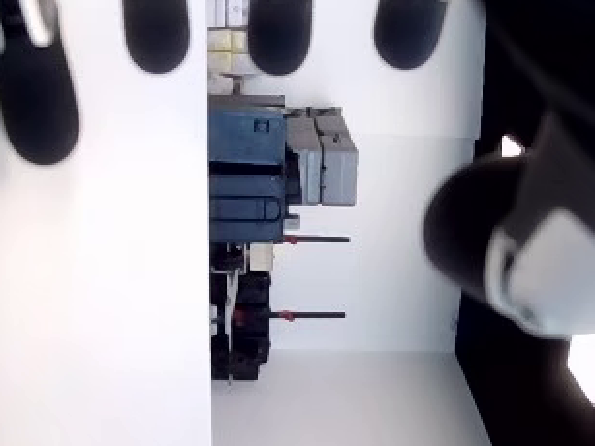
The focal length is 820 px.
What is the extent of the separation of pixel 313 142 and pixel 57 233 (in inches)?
146.05

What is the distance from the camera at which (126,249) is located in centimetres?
25.4

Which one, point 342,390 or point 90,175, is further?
point 342,390

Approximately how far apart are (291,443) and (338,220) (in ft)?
4.229

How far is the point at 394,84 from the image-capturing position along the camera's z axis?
419.7 centimetres

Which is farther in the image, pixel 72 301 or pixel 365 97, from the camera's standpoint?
pixel 365 97

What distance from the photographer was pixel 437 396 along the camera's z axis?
4424mm

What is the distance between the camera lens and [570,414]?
3521 mm

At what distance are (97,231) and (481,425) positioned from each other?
13.948 feet

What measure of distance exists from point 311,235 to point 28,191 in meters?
4.462

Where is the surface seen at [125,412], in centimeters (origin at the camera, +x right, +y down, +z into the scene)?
(-5.5, 6.0, 25.1)

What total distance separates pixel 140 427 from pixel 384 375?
14.445 ft

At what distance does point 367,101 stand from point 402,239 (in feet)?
2.750

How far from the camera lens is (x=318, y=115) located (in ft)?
13.538

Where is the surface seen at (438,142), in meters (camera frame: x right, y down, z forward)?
(0.767, -0.442, 4.338)

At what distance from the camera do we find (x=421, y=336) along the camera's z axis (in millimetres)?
4919

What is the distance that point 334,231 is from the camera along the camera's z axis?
180.75 inches

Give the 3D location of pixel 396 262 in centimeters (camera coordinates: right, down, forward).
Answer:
(57.1, 22.4, 467.6)

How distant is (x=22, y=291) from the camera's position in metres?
0.141

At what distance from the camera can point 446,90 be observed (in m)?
4.217
